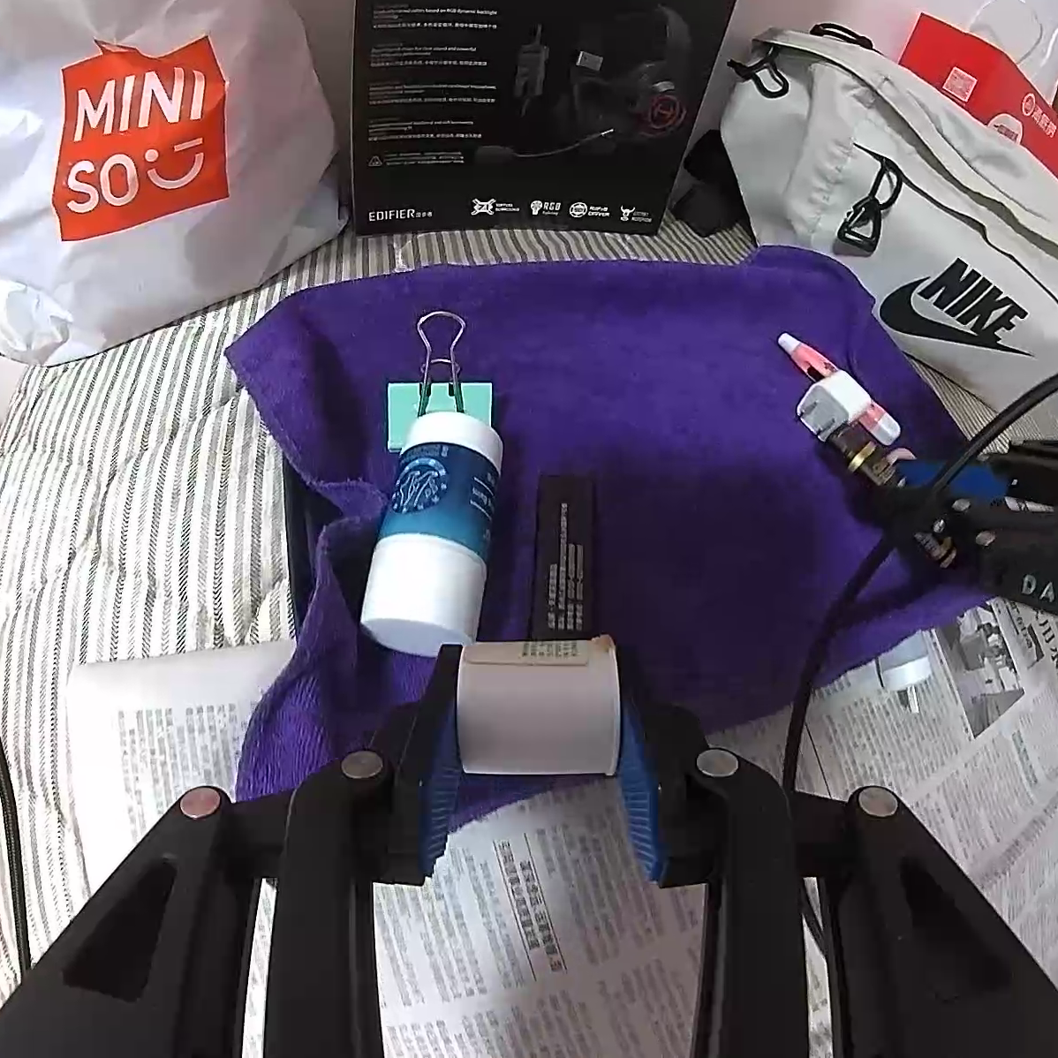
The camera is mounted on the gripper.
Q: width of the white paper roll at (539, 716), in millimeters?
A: 31 mm
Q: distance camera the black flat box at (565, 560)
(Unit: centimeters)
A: 18.4 cm
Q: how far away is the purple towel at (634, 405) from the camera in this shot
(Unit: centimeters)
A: 24.1 cm
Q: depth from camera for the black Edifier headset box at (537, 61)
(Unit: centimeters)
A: 21.5 cm
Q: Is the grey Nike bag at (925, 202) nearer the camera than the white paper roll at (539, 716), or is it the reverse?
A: the white paper roll
